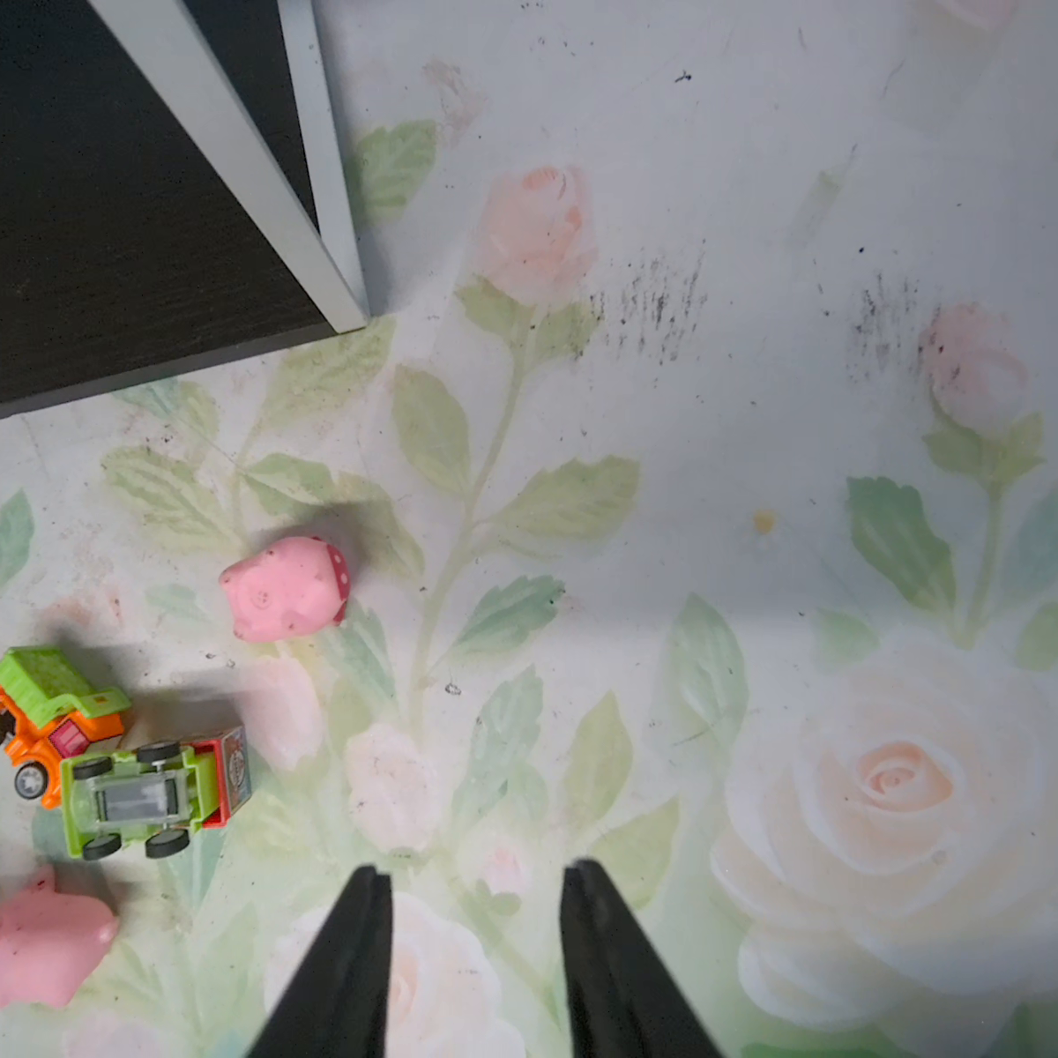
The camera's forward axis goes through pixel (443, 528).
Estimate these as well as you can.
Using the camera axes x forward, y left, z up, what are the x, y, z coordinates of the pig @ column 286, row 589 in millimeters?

(196, 57, -13)

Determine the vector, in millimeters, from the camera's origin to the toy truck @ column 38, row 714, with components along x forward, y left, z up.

(202, 143, -54)

